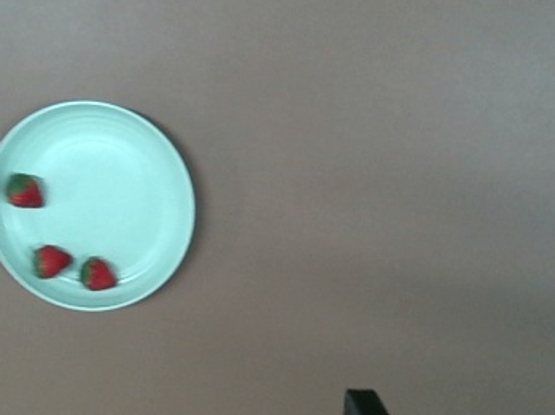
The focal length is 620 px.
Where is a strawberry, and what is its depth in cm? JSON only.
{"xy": [96, 272], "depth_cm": 58.6}
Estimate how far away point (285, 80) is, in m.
0.564
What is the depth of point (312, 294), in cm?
59.6
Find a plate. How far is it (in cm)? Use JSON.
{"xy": [118, 188], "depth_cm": 58.8}
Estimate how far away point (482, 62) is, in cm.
54.8
